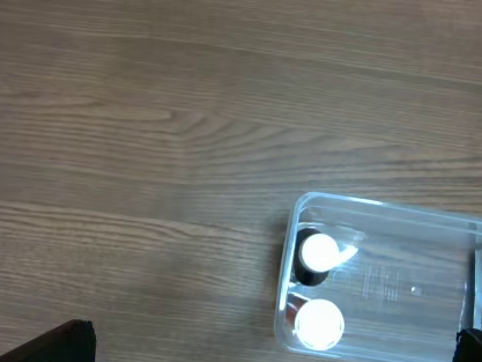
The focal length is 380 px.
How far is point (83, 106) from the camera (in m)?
0.412
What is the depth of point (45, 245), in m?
0.382
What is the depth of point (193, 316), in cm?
38.3
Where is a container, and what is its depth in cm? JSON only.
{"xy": [395, 285], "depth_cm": 40.9}
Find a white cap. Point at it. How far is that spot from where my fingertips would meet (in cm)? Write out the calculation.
Where the fingertips would meet: at (268, 341), depth ≈ 9.5 cm
White cap: at (319, 318), depth ≈ 25.5 cm
Ahead = object depth − fingertip depth = 25.5 − 9.5 = 16.0 cm
Right of the fingertips ≈ 3.3 cm
Down from the fingertips ≈ 4.1 cm
Total distance = √(ahead² + right² + down²) = √(16.0² + 3.3² + 4.1²) = 16.8 cm
